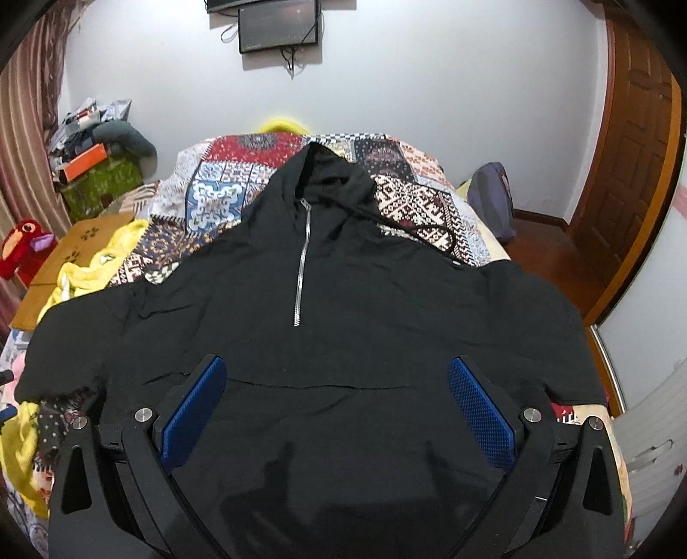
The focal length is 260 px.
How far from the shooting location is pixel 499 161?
125.4cm

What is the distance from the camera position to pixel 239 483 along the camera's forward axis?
153mm

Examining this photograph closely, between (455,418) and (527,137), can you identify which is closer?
(455,418)

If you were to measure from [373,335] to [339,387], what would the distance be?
67 millimetres

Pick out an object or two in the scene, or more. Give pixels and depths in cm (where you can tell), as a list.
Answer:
- wooden door (635, 150)
- red plush toy (25, 249)
- dark backpack (493, 206): 119.2 cm
- drawstring (429, 234)
- wooden board (81, 254)
- patchwork quilt (223, 198): 51.8 cm

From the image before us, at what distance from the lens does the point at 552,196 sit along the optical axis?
134.3 centimetres

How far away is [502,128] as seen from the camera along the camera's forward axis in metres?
1.10

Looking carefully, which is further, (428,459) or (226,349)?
(226,349)

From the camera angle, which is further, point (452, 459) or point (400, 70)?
point (400, 70)

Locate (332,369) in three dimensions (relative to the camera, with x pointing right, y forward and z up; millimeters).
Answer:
(-3, 244, -81)

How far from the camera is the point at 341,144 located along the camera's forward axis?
67.1 centimetres

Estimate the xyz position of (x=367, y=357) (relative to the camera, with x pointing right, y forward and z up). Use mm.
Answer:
(32, 255, -71)

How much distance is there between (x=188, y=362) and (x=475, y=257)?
48.1 centimetres

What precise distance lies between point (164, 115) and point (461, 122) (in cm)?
171.1

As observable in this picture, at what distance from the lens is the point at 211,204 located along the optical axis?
51.0 centimetres

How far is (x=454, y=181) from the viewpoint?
1.40 meters

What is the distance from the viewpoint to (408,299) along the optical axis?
313mm

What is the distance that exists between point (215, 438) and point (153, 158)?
181.0 centimetres
